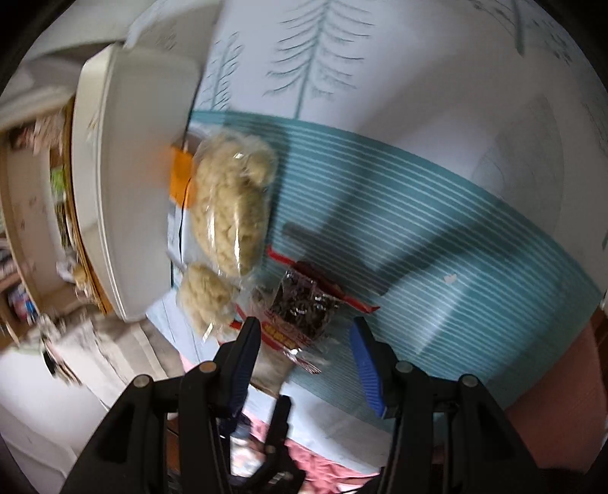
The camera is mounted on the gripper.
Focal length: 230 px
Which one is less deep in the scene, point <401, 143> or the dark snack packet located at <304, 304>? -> Point <401, 143>
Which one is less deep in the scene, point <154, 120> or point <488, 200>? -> Point <488, 200>
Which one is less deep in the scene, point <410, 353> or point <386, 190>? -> Point <386, 190>
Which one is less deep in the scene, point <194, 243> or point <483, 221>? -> Point <483, 221>
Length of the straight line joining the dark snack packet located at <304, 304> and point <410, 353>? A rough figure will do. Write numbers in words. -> Eight centimetres
